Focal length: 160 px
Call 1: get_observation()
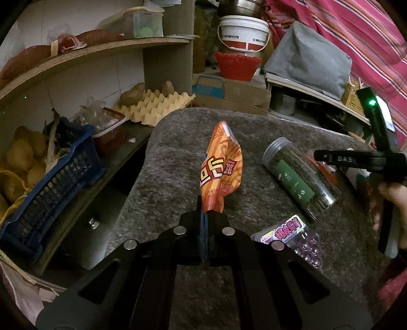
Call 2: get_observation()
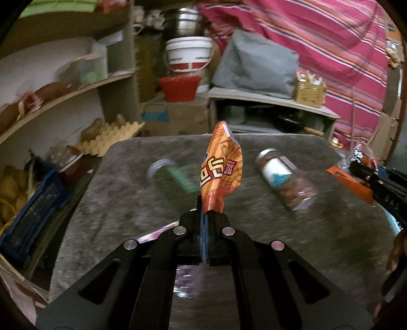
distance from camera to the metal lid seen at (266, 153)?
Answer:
0.305 m
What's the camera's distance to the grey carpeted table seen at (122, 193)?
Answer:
0.278 m
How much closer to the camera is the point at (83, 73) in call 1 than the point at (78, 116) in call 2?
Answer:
0.207 m
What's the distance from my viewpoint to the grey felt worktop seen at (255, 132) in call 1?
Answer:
0.316 m
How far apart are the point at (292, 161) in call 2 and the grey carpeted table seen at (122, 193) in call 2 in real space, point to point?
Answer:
0.401 m
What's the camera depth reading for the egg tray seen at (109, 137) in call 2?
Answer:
0.616 m
